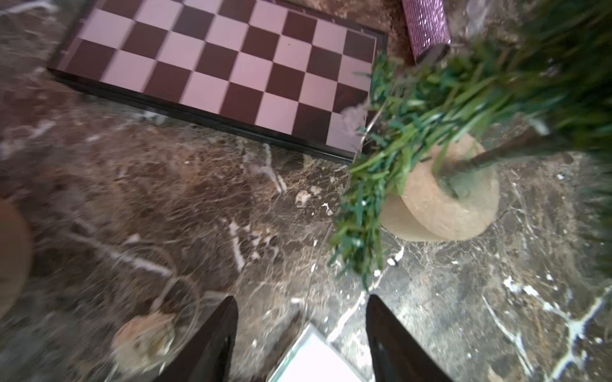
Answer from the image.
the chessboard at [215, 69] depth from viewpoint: 19.1 cm
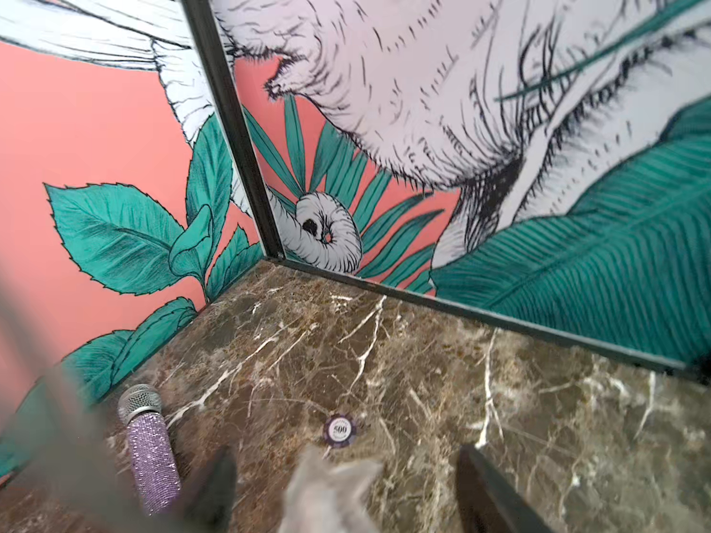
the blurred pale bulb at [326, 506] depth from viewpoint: 32.7 cm
